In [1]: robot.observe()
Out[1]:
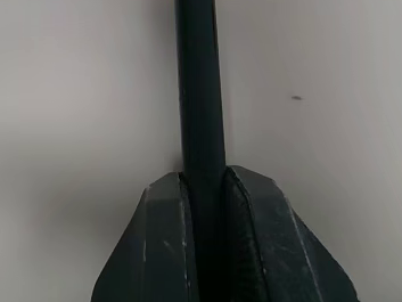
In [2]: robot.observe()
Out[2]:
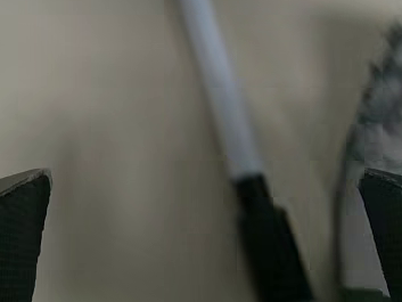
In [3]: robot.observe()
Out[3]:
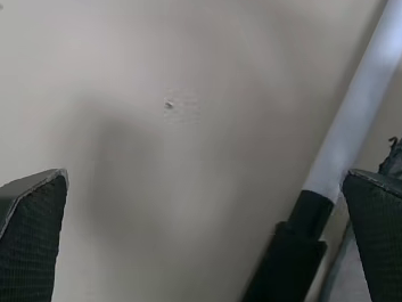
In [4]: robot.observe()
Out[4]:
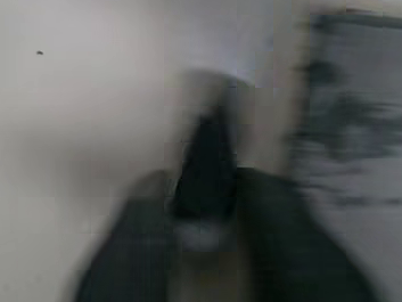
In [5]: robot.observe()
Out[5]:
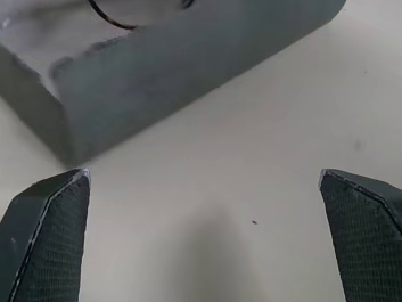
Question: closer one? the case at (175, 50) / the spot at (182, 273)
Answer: the spot at (182, 273)

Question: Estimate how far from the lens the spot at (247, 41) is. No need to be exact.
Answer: roughly 7 inches

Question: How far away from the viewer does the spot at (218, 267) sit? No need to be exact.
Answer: roughly 5 inches

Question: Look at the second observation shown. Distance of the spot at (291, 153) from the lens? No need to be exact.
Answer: roughly 5 inches

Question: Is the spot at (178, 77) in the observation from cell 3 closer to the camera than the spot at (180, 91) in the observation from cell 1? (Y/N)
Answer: N

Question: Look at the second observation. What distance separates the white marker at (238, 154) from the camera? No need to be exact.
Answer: roughly 5 inches

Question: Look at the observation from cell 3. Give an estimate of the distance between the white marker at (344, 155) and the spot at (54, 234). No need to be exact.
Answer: roughly 3 inches

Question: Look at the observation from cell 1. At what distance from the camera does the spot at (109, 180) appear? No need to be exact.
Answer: roughly 4 inches

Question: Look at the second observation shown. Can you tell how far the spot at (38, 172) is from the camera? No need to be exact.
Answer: roughly 4 inches

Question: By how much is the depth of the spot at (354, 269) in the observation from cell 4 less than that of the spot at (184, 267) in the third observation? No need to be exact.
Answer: 2 inches

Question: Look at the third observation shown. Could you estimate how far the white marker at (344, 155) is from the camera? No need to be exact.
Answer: roughly 5 inches

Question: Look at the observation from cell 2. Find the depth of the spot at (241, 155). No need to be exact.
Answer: roughly 5 inches

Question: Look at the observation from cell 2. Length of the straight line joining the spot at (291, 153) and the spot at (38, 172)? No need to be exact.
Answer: roughly 3 inches

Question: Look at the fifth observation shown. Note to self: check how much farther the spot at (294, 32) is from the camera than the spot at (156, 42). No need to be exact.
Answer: roughly 2 inches

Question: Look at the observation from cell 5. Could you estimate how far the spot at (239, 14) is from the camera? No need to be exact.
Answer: roughly 7 inches

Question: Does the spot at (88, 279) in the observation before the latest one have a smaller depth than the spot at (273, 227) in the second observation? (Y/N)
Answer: Y

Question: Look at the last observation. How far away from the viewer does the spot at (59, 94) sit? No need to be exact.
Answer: roughly 5 inches

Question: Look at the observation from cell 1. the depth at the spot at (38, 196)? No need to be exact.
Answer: roughly 4 inches

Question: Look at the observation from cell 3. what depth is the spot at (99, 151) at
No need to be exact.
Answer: roughly 5 inches

